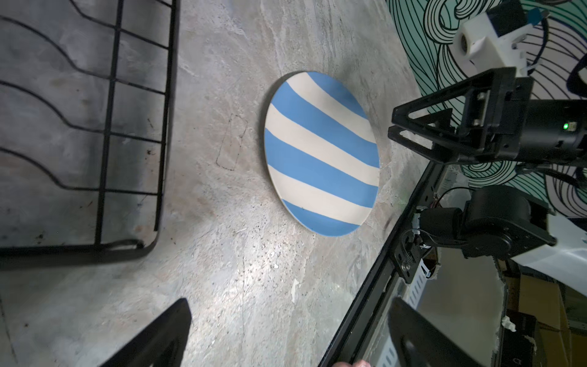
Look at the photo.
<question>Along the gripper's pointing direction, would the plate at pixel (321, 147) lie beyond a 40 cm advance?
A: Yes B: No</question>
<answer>B</answer>
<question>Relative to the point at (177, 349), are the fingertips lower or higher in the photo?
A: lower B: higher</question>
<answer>B</answer>
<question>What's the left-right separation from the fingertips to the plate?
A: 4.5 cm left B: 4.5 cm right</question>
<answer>B</answer>
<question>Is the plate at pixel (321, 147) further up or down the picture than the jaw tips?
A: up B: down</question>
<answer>A</answer>
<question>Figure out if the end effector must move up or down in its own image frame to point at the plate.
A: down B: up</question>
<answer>B</answer>
